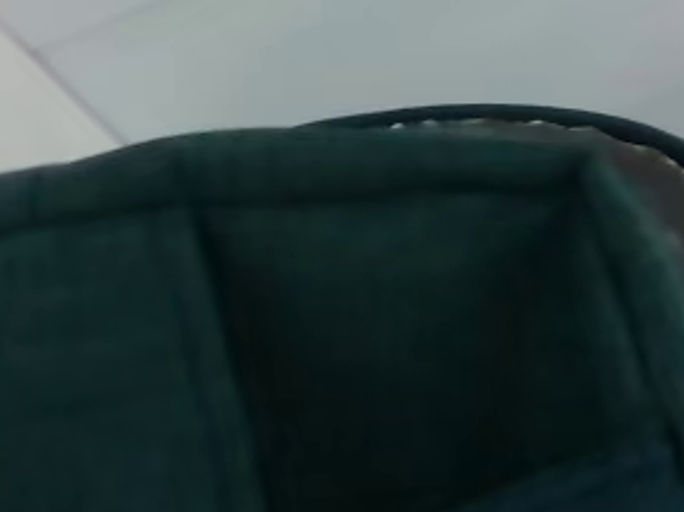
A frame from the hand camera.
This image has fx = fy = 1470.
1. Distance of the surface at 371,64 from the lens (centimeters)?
73 centimeters.
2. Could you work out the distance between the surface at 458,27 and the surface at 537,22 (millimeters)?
46 millimeters.
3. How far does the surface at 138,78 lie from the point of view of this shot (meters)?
0.67 meters.
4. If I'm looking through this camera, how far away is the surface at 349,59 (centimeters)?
72 centimeters.
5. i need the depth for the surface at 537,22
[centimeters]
74 centimeters.
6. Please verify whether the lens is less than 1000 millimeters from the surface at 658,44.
Yes.
